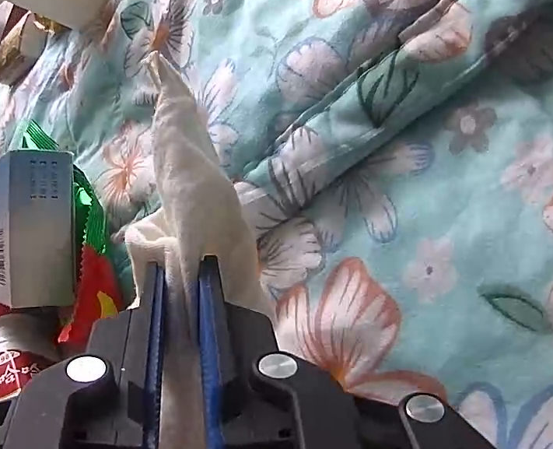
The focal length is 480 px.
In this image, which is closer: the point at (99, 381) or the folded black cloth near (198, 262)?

I don't see the folded black cloth anywhere in the frame.

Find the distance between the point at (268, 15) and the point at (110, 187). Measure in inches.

The estimated distance from the point at (110, 187) to the point at (268, 15) is 4.9 in.

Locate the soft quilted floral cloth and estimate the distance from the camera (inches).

(491, 114), 5.1 in

